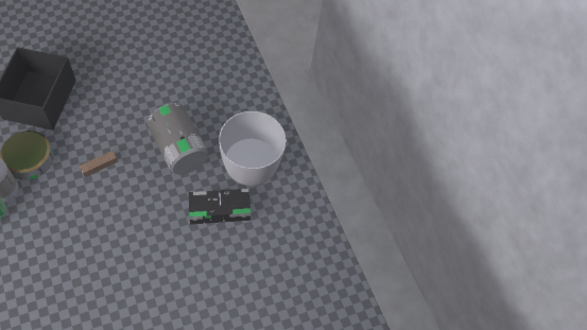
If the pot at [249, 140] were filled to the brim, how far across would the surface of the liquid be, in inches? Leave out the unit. 4
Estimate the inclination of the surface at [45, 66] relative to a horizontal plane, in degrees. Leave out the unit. 90
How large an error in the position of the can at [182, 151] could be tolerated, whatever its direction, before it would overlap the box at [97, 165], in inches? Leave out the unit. 3
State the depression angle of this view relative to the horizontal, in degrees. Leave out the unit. 61
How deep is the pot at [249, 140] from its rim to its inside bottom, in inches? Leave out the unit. 3
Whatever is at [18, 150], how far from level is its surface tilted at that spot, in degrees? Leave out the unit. 0
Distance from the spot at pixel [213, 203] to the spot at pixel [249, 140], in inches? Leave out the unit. 6
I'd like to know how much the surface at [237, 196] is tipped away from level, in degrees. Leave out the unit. 0
